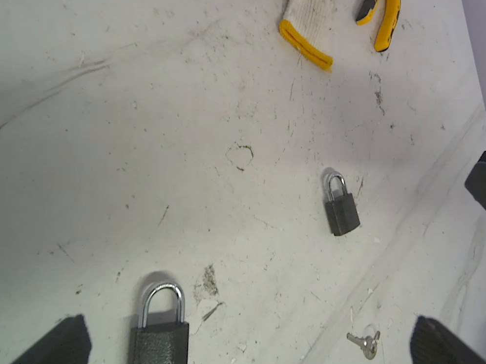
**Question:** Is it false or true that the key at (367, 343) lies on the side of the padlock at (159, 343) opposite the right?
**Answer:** false

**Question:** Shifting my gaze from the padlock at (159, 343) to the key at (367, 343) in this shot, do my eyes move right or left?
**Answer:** right

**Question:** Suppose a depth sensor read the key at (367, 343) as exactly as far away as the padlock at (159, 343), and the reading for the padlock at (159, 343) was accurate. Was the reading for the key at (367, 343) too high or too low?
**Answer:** too low

